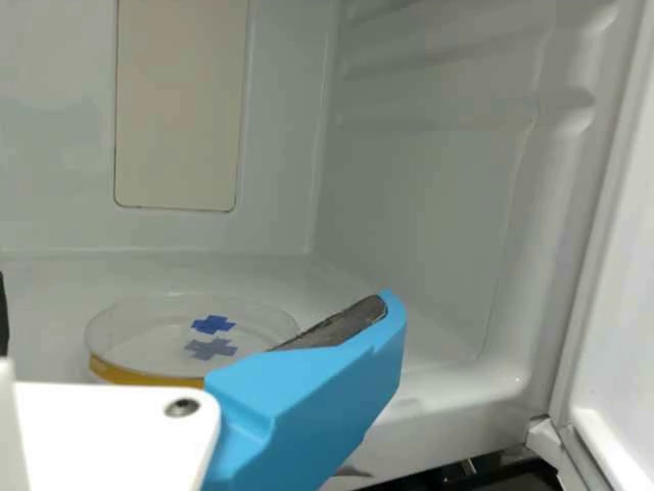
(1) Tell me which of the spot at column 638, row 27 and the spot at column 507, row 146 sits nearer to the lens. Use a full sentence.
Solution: The nearer to the camera, of the spot at column 638, row 27 and the spot at column 507, row 146, is the spot at column 638, row 27.
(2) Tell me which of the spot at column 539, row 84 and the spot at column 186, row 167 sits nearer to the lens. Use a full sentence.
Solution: The nearer to the camera, of the spot at column 539, row 84 and the spot at column 186, row 167, is the spot at column 539, row 84.
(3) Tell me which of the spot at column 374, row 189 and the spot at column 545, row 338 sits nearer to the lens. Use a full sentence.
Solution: The nearer to the camera, of the spot at column 374, row 189 and the spot at column 545, row 338, is the spot at column 545, row 338.
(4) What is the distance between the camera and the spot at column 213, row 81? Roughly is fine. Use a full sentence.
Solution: From the look of it, the spot at column 213, row 81 is 369 millimeters from the camera.
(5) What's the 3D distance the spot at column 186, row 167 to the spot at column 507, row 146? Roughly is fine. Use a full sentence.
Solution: As the crow flies, the spot at column 186, row 167 to the spot at column 507, row 146 is 254 millimeters.
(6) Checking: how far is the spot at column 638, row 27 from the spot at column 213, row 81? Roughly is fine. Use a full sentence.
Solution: The actual distance between the spot at column 638, row 27 and the spot at column 213, row 81 is close to 293 millimeters.
